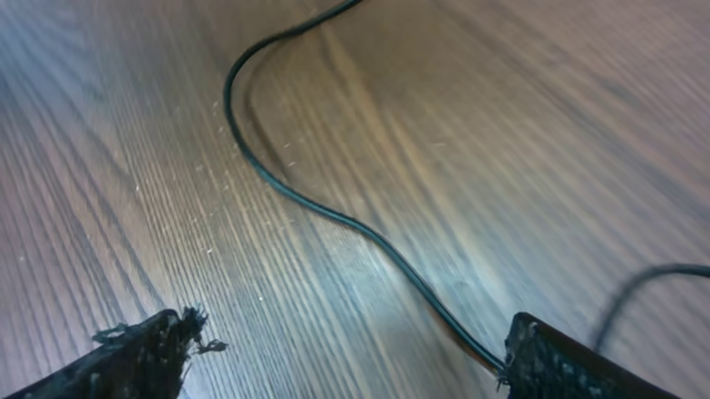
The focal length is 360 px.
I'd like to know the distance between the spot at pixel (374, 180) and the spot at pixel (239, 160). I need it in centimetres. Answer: 8.7 cm.
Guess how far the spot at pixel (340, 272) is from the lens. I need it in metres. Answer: 0.195 m.
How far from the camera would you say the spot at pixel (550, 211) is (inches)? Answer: 7.4 in.
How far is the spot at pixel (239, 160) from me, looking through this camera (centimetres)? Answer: 22.6 cm.
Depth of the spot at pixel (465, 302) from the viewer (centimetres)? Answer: 18.1 cm.
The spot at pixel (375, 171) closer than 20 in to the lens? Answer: Yes.
